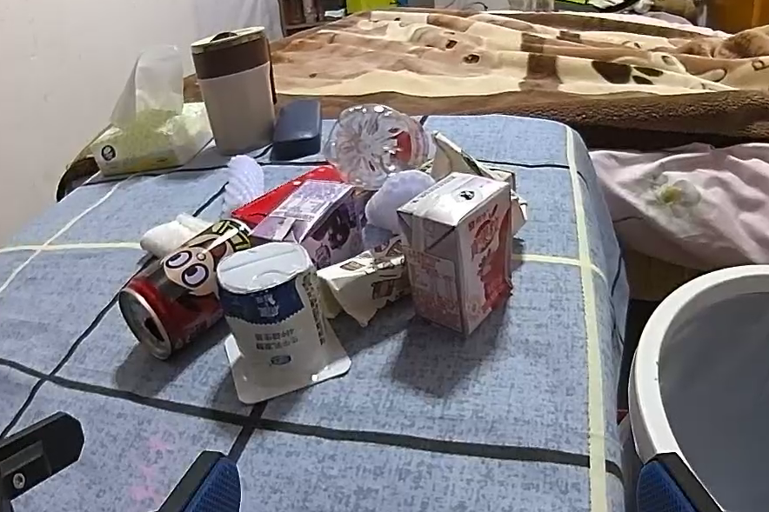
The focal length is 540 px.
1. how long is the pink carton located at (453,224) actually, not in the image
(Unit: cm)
8.2cm
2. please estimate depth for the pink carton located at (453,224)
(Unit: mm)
243mm
